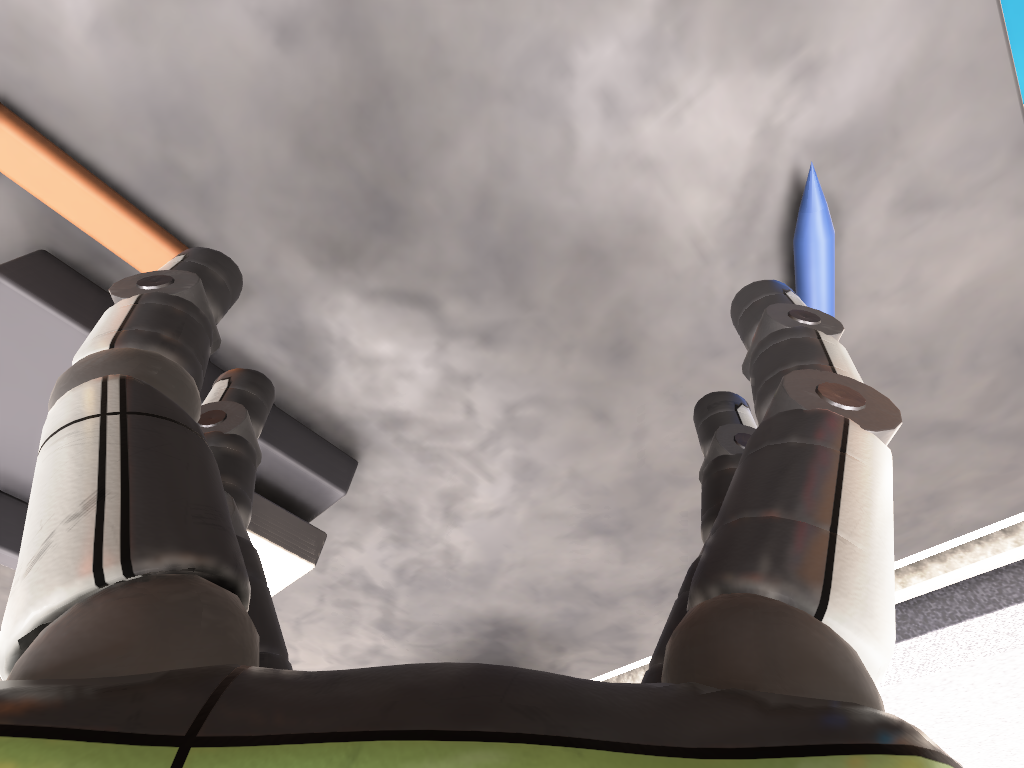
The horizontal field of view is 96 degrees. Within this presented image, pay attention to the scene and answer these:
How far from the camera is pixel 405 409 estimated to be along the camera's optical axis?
0.205m

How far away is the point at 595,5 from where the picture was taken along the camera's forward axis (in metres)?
0.127

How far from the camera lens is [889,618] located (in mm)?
46

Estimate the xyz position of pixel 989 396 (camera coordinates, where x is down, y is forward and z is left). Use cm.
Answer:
(0.5, 20.3, -21.0)

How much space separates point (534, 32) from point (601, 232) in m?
0.061

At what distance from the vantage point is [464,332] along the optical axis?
0.184 meters

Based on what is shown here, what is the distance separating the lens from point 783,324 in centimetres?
10.0

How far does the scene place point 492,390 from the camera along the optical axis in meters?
0.200

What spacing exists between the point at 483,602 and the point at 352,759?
288 millimetres

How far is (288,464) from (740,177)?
7.94 inches

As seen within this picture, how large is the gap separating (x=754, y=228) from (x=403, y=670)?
0.173 m

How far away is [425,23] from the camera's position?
129 millimetres

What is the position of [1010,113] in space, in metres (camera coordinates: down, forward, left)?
(-0.083, 0.142, -0.153)

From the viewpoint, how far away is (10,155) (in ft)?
0.459

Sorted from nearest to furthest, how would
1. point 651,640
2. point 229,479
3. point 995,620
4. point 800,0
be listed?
point 229,479 → point 800,0 → point 651,640 → point 995,620

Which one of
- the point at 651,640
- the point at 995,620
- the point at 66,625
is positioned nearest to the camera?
the point at 66,625

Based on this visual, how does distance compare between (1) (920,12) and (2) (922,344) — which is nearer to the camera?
(1) (920,12)

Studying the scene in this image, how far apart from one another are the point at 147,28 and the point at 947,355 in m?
0.302

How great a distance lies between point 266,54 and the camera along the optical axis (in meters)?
0.133

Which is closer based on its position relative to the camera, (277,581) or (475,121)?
(475,121)

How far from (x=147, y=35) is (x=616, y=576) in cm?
30.8

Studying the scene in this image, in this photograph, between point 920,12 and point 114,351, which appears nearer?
point 114,351

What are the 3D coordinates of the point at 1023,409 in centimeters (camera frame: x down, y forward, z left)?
(1.1, 20.7, -22.9)
